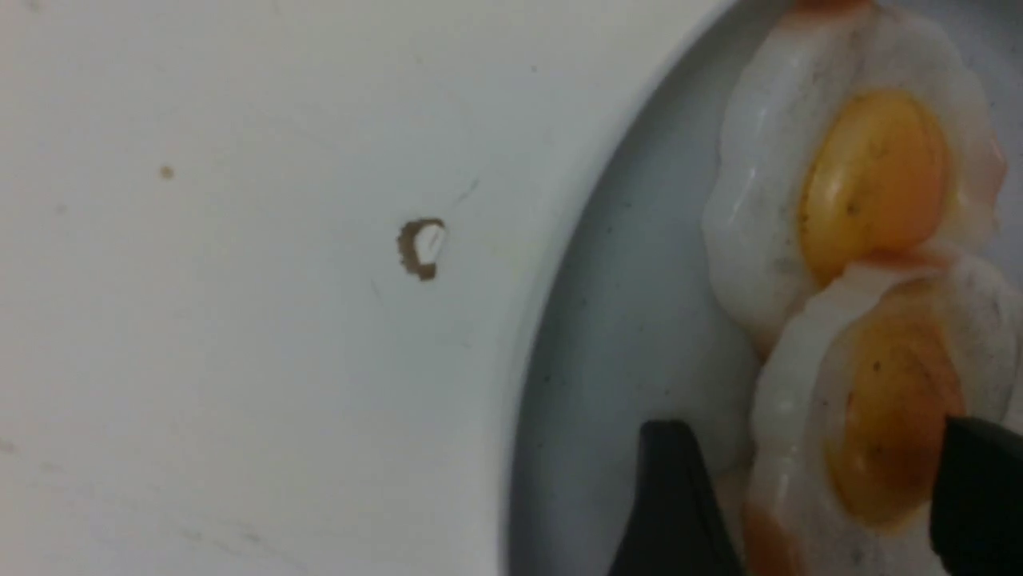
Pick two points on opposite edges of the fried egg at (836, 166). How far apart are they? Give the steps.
Physical span ≈ 4.2 cm
Opposite edges: (772, 31), (879, 254)
Span in the image = √((879 - 772)² + (254 - 31)²) = 247 px
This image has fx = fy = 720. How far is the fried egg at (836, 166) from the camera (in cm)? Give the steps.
Depth = focal length · physical span / span in the image = 720 · 4.2 / 247 = 12.2 cm
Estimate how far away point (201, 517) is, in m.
0.103
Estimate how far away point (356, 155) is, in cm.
10.8
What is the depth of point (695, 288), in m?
0.127
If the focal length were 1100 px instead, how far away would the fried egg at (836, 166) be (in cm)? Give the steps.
Depth = focal length · physical span / span in the image = 1100 · 4.2 / 247 = 18.7 cm
